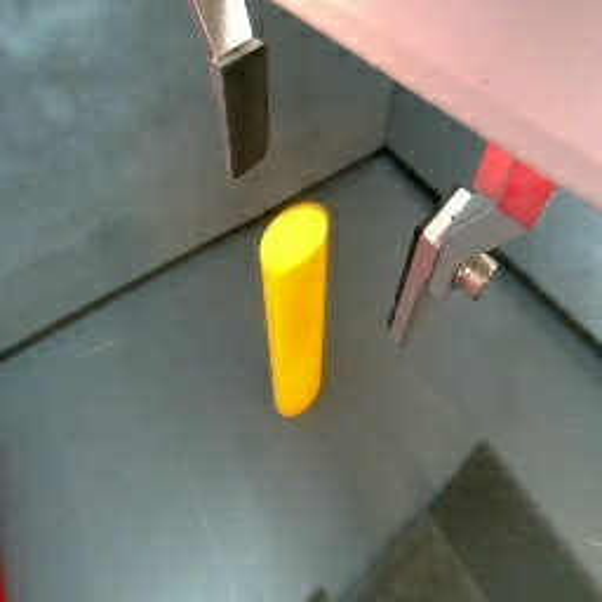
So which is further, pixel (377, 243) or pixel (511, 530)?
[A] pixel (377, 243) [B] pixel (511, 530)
[A] pixel (377, 243)
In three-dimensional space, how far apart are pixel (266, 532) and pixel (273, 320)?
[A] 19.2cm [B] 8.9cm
[B] 8.9cm
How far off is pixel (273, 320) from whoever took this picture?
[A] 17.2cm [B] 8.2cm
[A] 17.2cm
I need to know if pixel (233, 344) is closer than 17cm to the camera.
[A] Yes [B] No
[B] No
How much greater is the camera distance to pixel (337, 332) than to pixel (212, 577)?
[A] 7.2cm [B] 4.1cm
[A] 7.2cm
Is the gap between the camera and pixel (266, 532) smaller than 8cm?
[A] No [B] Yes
[A] No
